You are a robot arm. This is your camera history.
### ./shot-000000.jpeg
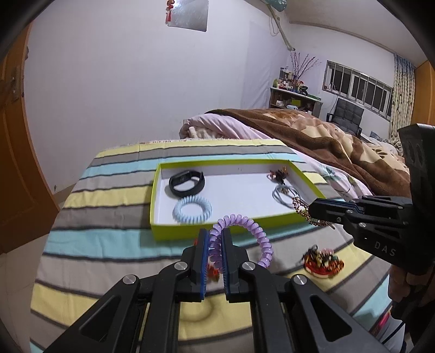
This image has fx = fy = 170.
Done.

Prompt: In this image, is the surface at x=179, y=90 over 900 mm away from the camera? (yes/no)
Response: Yes.

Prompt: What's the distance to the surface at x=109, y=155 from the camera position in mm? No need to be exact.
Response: 382 mm.

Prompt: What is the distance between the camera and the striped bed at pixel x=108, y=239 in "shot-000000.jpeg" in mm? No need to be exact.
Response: 191 mm.

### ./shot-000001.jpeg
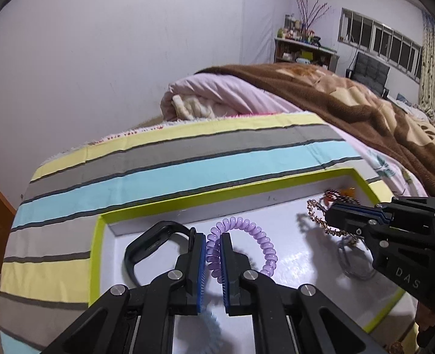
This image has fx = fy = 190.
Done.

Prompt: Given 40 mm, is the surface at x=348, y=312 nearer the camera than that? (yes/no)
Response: No.

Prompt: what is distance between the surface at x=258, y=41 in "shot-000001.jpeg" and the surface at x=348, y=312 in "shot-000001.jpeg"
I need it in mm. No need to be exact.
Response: 2161 mm.

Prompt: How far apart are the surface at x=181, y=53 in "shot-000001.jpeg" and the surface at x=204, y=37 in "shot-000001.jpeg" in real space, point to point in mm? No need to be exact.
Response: 256 mm.

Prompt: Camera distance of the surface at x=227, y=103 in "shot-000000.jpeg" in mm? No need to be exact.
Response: 1675 mm.

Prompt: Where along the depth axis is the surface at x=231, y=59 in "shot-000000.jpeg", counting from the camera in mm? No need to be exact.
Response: 1360 mm.

